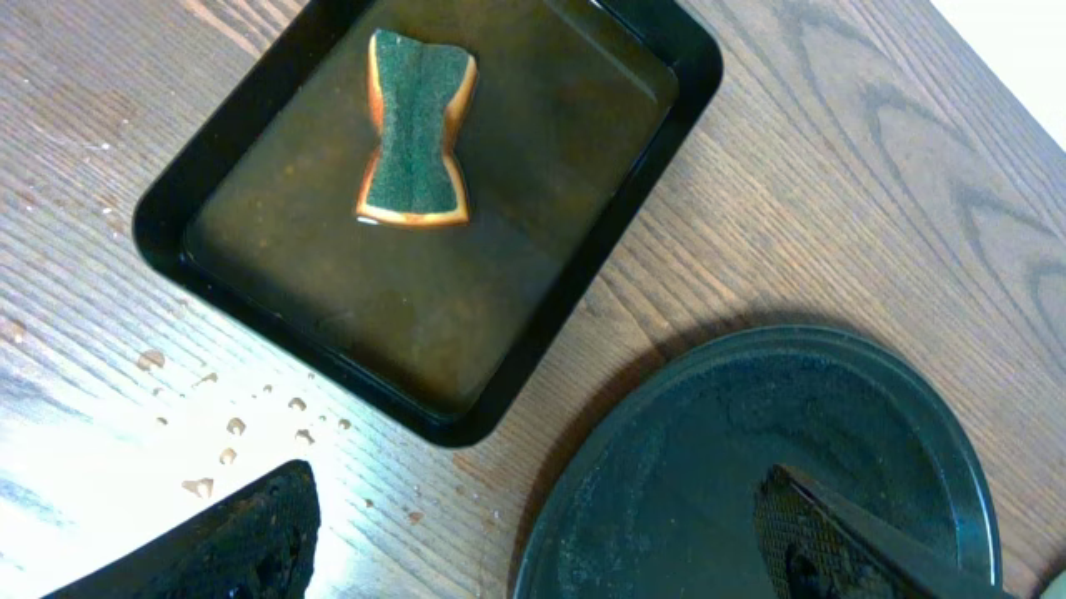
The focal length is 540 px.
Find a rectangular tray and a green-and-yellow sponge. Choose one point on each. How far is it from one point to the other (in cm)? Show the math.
Rectangular tray: at (420, 313), depth ≈ 29.4 cm
Green-and-yellow sponge: at (420, 74), depth ≈ 27.1 cm
Difference in the image plane ≈ 12.1 cm
Depth difference = 29.4 - 27.1 = 2.3 cm
Straight-line distance = √(difference in the image plane² + depth difference²) = √(12.1² + 2.3²) = 12.3 cm
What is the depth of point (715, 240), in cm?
34.9
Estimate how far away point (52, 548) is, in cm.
25.0
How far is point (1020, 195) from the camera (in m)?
0.42
